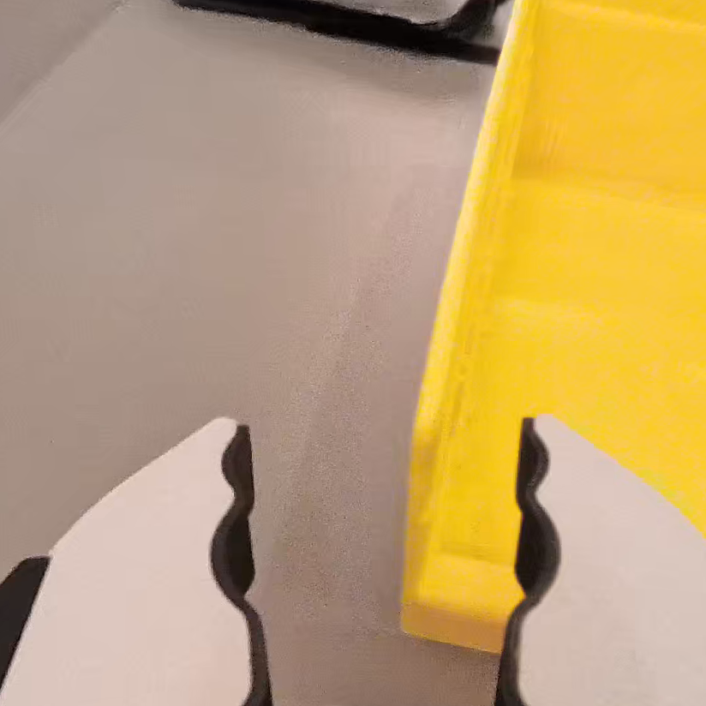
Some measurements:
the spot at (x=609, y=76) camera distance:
34.6 centimeters
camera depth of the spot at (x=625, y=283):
32.7 centimeters
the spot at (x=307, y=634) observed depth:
20.9 centimeters
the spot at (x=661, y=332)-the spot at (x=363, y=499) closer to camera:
the spot at (x=363, y=499)
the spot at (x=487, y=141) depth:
20.7 centimeters
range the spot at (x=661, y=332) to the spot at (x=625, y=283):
3.3 centimeters
